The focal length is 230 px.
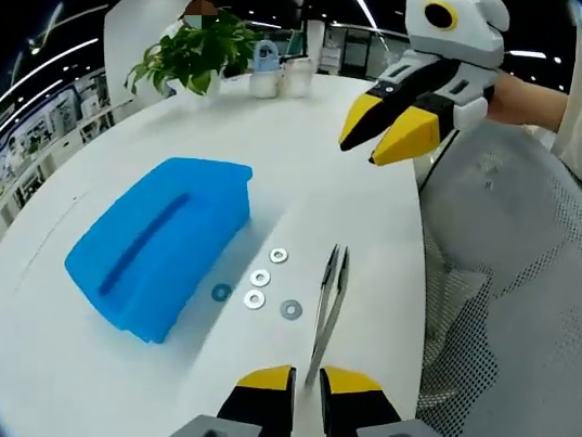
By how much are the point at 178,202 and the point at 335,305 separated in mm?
209

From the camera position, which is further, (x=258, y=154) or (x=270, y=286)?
(x=258, y=154)

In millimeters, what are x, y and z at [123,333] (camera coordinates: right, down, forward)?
(-146, 88, 136)

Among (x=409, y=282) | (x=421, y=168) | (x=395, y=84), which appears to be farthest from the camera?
(x=421, y=168)

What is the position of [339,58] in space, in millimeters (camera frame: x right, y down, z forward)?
(1015, -3858, 4345)

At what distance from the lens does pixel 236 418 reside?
0.053 m

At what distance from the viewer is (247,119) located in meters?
0.490

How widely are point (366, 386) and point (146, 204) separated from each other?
25.1 cm

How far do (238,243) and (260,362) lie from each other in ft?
0.360

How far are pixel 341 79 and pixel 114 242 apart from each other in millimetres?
1384

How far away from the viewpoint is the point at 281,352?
0.133 m

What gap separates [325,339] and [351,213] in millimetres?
139

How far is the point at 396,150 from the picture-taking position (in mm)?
117

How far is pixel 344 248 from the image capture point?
0.200m

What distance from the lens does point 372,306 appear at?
0.514ft

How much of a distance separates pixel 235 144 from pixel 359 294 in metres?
0.322

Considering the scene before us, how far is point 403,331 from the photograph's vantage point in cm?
13.9

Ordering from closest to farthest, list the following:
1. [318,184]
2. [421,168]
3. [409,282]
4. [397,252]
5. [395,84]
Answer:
[395,84], [409,282], [397,252], [318,184], [421,168]

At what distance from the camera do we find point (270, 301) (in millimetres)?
162

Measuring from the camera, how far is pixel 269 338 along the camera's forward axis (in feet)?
0.460

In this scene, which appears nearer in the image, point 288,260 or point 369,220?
point 288,260

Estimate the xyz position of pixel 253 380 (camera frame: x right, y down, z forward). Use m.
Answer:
(-0.018, 0.067, 0.078)

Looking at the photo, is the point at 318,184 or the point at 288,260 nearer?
the point at 288,260
